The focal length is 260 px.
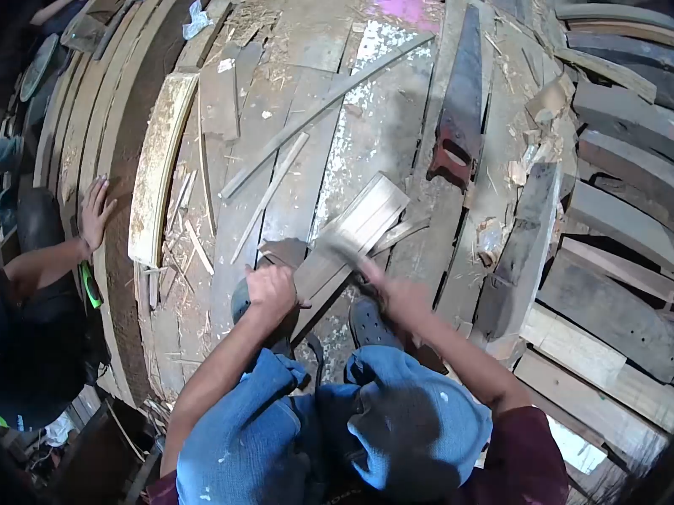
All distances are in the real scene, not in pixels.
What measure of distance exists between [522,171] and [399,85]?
1.188ft

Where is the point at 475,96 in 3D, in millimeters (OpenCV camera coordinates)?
(320, -369, 464)

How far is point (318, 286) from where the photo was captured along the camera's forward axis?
1.665 feet

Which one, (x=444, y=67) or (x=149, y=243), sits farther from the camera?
(x=149, y=243)

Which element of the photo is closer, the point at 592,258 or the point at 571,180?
the point at 592,258

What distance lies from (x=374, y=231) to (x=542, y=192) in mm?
408

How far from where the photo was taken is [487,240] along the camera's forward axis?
1.747 feet

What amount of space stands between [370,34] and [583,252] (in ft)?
2.468

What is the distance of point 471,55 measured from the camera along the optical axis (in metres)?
0.435

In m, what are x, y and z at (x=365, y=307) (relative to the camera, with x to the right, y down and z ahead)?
(0.060, 0.118, 0.547)

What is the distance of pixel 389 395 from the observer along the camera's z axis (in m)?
0.211

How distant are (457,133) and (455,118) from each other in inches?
1.51

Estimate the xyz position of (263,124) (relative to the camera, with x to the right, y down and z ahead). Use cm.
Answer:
(-15.8, -27.1, 48.8)

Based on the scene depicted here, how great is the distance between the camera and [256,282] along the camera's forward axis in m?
0.419

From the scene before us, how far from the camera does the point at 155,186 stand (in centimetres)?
47.9

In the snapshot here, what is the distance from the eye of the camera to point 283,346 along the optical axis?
0.464 meters

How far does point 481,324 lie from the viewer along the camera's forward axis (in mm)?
548

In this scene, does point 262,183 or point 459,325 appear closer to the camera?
point 262,183

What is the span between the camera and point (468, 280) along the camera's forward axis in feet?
1.899

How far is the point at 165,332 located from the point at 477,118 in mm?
1004

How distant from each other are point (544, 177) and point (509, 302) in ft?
1.011
